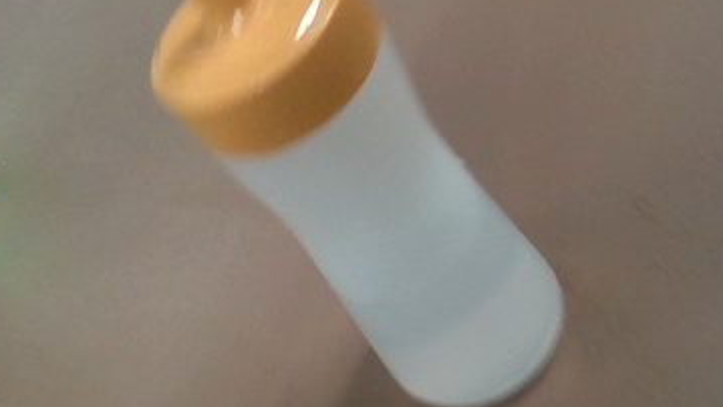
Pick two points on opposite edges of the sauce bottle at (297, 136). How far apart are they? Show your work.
Physical size ≈ 4.4 cm
Opposite edges: (236, 177), (403, 67)
Apparent size = √((403 − 236)² + (177 − 67)²) = 200 px
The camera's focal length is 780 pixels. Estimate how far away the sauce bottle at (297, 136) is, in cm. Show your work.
Depth = focal length × physical size / apparent size = 780 × 4.4 / 200 = 17.2 cm
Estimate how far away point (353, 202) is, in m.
0.173
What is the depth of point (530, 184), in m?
0.322
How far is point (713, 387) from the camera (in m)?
0.246
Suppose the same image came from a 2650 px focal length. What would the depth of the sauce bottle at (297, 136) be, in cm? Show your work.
Depth = focal length × physical size / apparent size = 2650 × 4.4 / 200 = 58.3 cm
